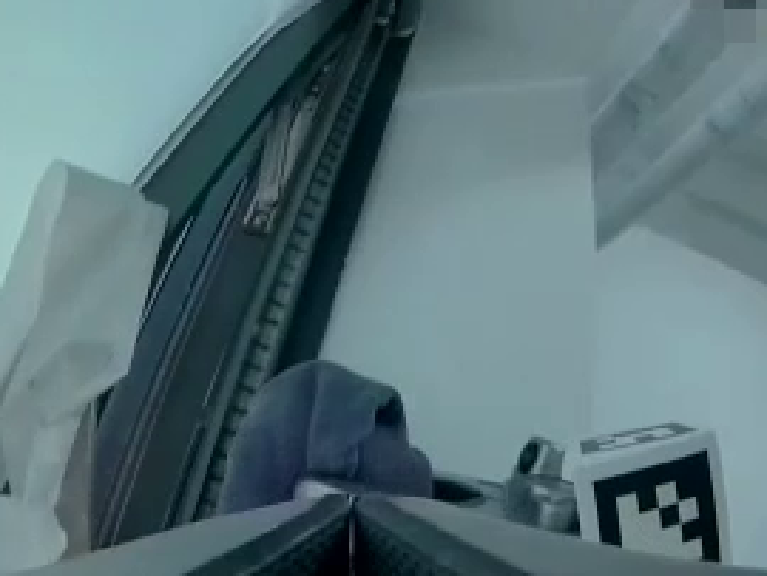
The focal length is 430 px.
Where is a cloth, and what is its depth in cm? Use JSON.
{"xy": [319, 435], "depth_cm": 20.2}
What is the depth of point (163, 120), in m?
0.31
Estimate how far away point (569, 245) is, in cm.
42.0
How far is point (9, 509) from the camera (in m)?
0.20
